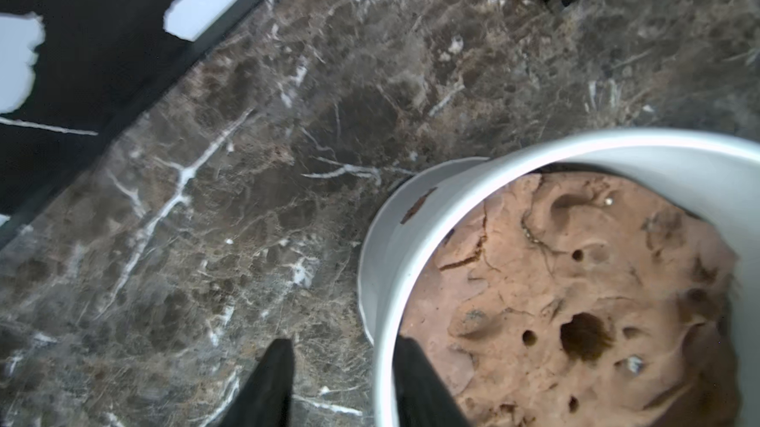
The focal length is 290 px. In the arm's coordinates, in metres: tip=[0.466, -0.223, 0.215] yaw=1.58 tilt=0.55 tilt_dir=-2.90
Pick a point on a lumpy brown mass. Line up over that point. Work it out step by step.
Lumpy brown mass: pixel (565, 318)
Where the gripper would land: (371, 255)
Error right in the image ≈ 0.109 m
Error up in the image ≈ -0.012 m
Image right, in the arm's axes = (cos(yaw), sin(yaw)) = (cos(1.58), sin(1.58)) = (-0.009, 1.000)
Image up, in the arm's axes = (-sin(yaw), cos(yaw)) = (-1.000, -0.009)
Move = error right · image right + error up · image up = 0.109 · (-0.009, 1.000) + (-0.012) · (-1.000, -0.009) = (0.011, 0.109) m
New position = tip + move = (0.466, -0.223) + (0.011, 0.109) = (0.477, -0.114) m
Distance to move = √(0.011² + 0.109²) = 0.110 m
Lined up already (within 0.02 m)? 0.110 ≥ 0.02, so no
